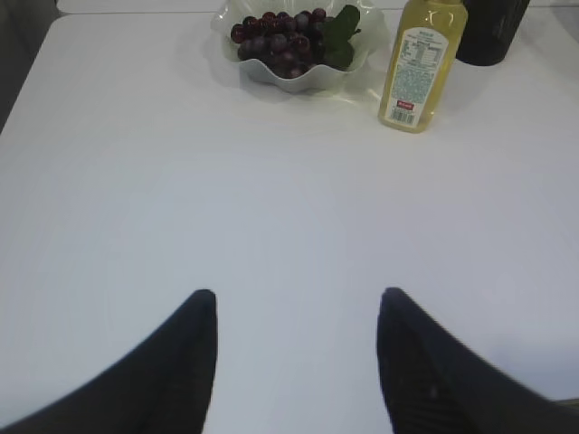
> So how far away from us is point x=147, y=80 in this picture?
56 cm
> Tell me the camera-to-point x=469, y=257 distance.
40 cm
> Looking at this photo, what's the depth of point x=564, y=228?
42 cm
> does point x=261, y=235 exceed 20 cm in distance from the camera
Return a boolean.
True
